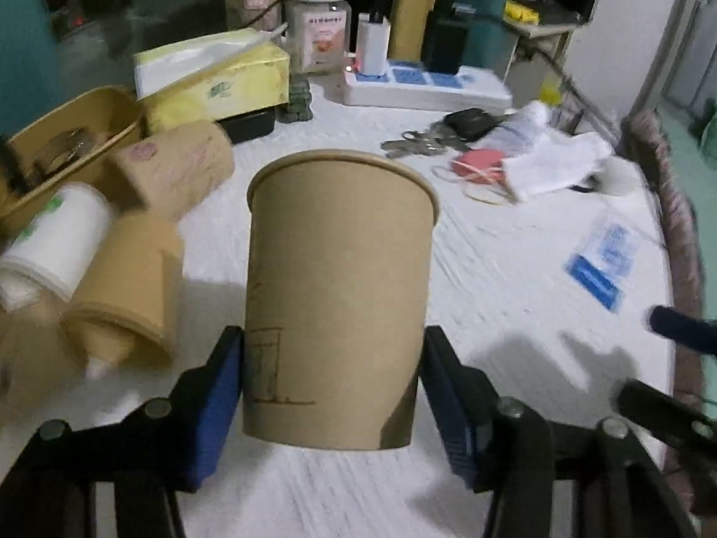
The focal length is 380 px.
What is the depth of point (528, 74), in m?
1.16
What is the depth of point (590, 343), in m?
0.22
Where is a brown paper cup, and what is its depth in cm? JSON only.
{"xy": [343, 224], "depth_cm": 10.9}
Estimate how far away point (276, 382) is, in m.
0.10
